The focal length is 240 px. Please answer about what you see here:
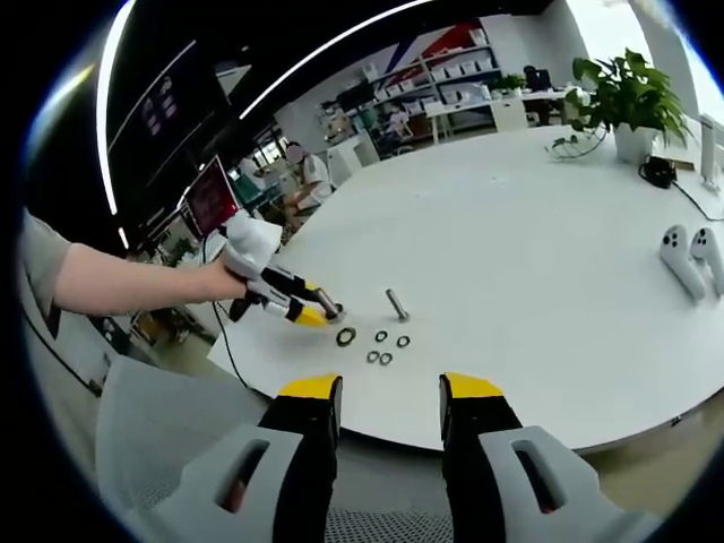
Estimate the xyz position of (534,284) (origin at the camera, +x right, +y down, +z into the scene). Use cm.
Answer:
(21.7, 1.7, 28.2)

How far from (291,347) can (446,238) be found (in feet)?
1.180

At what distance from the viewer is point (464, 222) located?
1.528ft

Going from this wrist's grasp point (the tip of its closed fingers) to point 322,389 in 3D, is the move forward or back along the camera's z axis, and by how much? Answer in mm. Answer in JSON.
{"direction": "back", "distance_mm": 37}

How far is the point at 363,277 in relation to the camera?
0.470 metres

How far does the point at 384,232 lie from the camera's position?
22.65 inches

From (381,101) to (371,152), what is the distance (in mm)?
1896

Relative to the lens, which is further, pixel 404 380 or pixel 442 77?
pixel 442 77

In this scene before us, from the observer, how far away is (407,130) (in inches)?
158.97

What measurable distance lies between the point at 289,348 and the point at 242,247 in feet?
0.734

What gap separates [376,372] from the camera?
29.6 cm

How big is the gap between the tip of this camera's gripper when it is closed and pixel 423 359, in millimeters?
170

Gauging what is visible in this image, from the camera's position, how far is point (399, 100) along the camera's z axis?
13.561 ft

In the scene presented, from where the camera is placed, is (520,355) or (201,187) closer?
(520,355)

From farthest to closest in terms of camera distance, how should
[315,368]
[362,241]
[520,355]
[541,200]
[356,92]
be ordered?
[356,92] → [362,241] → [541,200] → [315,368] → [520,355]

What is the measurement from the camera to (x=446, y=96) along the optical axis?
3735 mm

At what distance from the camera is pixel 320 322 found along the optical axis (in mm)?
357

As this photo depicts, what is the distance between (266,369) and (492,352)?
14.93 inches

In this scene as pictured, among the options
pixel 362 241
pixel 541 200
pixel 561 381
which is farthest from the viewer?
pixel 362 241

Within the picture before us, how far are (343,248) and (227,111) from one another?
5034 mm

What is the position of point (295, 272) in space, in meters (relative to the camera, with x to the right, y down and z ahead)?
(-0.225, 0.000, 0.629)

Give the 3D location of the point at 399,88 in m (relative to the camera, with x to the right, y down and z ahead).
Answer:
(0.463, -3.912, 3.988)

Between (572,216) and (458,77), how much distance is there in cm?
493.9

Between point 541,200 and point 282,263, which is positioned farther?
point 282,263

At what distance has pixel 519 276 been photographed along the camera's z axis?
0.305 meters

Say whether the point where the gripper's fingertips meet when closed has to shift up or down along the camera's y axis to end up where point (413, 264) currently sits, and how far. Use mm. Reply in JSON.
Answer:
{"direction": "up", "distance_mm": 70}

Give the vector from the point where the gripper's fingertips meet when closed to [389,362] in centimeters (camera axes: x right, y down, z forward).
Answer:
(0.4, 6.4, 17.2)
